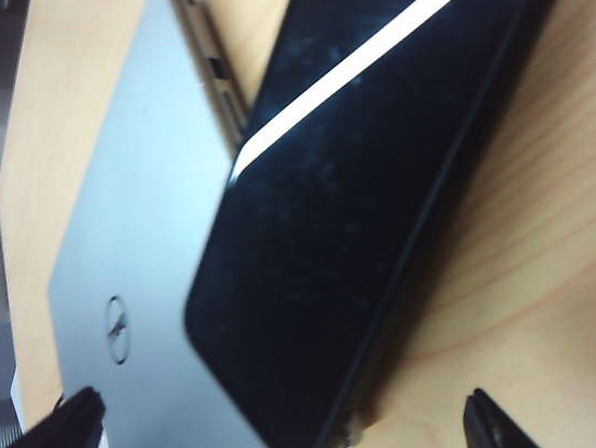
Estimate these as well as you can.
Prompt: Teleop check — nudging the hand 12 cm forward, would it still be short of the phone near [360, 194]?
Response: No

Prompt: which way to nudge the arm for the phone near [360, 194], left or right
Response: Right

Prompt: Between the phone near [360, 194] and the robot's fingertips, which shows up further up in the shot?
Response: The phone near [360, 194]

